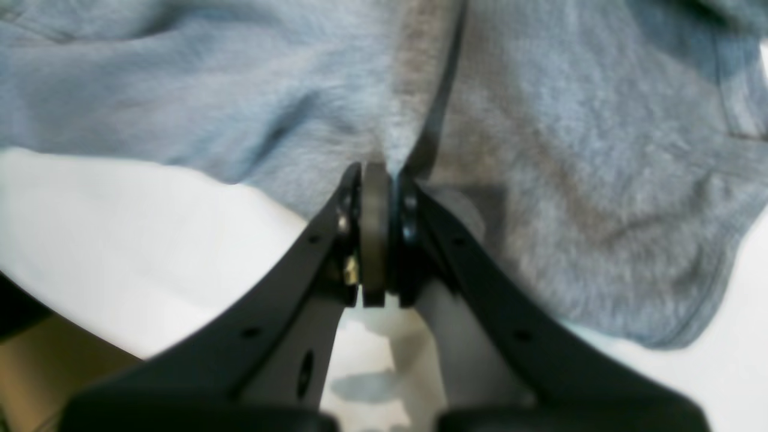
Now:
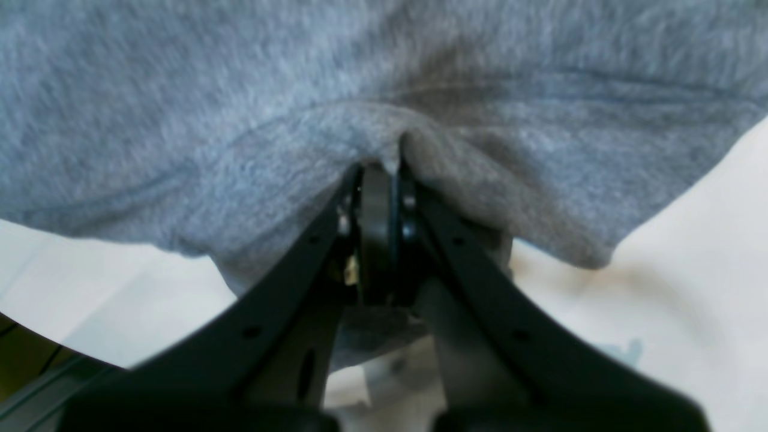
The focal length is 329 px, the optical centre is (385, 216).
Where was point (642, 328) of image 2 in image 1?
out of view
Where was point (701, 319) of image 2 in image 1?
out of view
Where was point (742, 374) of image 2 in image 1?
out of view
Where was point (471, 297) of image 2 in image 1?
on the gripper
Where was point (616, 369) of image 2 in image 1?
on the gripper
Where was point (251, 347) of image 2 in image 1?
on the gripper
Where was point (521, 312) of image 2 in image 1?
on the gripper
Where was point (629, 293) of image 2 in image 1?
out of view
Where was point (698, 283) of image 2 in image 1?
out of view
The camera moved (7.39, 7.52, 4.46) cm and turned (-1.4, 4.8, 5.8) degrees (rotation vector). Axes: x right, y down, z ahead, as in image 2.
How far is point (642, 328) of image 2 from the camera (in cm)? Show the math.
Same point in image 1: out of view, so can't triangulate
Depth ~ 13.1 cm
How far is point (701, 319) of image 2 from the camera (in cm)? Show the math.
Same point in image 1: out of view, so can't triangulate
Depth ~ 12.6 cm
